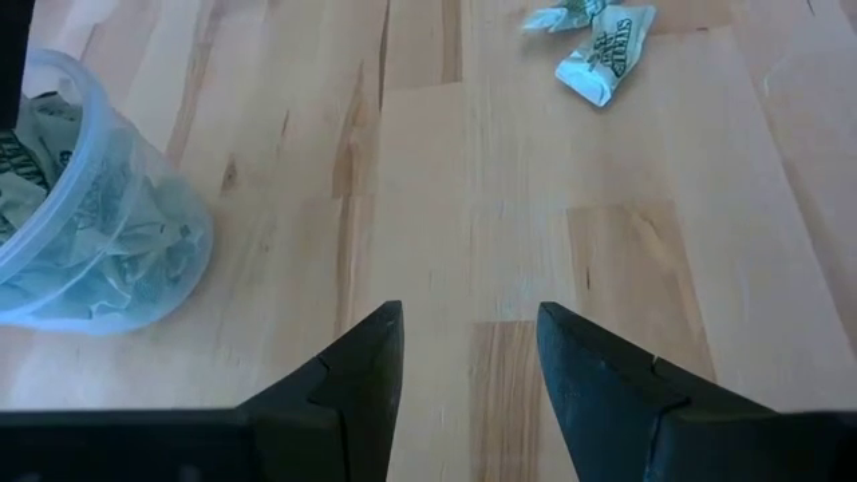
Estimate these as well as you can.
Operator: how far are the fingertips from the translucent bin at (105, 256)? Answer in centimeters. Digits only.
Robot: 13.9
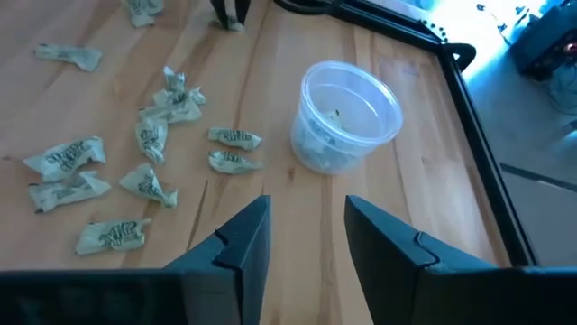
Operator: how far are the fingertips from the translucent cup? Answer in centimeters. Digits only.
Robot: 25.2
